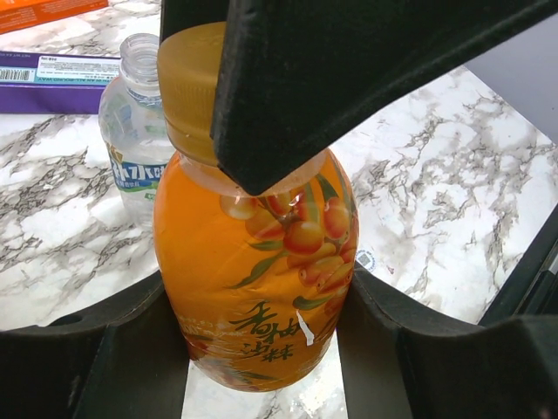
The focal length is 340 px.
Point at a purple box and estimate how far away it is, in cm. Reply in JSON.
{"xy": [39, 83], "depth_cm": 33.7}
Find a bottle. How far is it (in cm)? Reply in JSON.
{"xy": [256, 268], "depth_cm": 8.2}
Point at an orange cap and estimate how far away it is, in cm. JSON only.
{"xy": [188, 57], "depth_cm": 6.5}
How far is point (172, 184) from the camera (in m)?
0.084
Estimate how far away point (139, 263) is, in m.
0.324
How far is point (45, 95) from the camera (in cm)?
34.6
